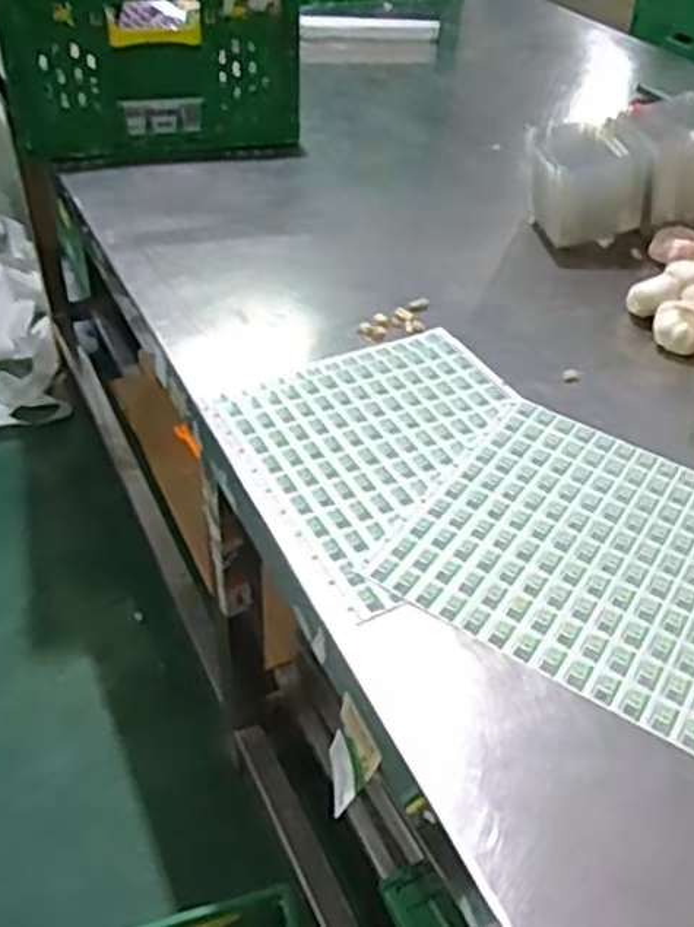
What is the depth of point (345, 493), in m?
0.75
